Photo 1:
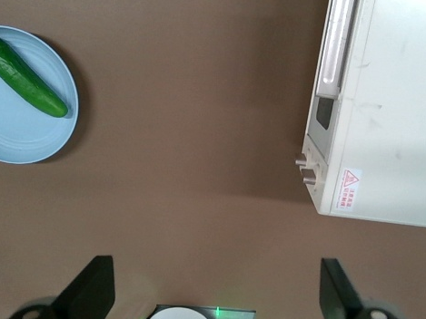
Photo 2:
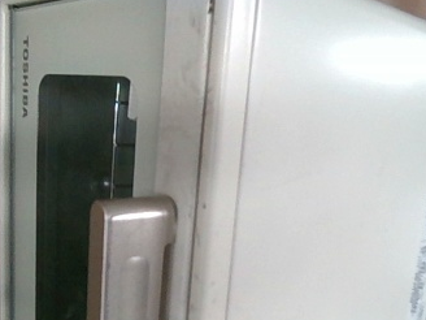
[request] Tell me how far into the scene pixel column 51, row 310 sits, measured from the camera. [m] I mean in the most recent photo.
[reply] ~0.253 m
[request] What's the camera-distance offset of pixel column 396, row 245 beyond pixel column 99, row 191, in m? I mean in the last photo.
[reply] ~0.050 m
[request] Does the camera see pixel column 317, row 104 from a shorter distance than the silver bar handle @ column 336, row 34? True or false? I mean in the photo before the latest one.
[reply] false
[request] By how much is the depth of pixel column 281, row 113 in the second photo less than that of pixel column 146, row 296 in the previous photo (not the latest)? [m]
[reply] 0.549 m
